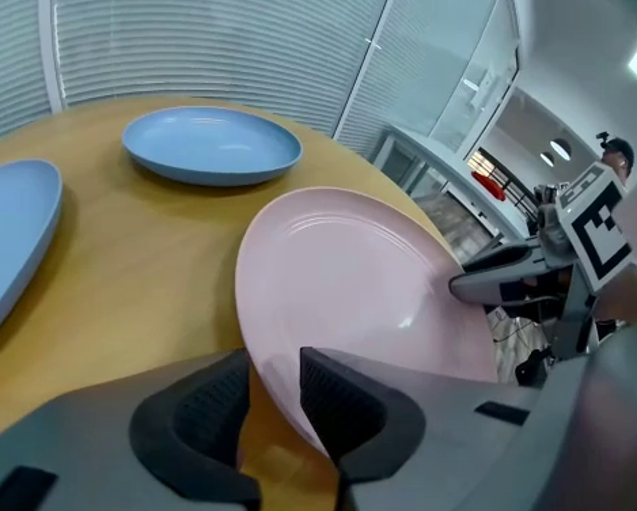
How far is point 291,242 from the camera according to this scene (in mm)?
158

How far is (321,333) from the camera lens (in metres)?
0.14

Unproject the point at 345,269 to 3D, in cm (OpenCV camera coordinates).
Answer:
(2.2, 1.2, 17.1)

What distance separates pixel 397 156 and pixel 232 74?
4.381 ft

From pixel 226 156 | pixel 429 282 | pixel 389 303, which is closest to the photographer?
pixel 389 303

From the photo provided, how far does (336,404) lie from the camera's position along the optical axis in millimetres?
73

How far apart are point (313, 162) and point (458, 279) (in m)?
0.27

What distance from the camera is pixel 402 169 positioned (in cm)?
175.1

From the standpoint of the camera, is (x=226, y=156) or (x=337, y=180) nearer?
(x=226, y=156)

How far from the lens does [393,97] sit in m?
0.99

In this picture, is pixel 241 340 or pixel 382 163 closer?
pixel 241 340

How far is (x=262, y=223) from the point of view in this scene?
144mm

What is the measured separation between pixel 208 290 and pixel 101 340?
81mm

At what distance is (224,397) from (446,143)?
267.8cm

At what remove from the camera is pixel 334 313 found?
5.89 inches

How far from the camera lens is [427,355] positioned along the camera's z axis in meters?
0.16

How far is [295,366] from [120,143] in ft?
1.21

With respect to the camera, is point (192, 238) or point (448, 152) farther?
point (448, 152)

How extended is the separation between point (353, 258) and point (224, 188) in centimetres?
15.9

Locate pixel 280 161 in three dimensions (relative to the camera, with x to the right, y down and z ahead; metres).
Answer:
(-0.051, -0.136, 0.275)

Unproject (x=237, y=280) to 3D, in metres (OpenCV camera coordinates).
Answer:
(-0.047, 0.015, 0.114)

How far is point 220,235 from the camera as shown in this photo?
166 millimetres

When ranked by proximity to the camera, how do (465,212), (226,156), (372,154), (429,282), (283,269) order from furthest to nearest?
(465,212) → (372,154) → (226,156) → (429,282) → (283,269)
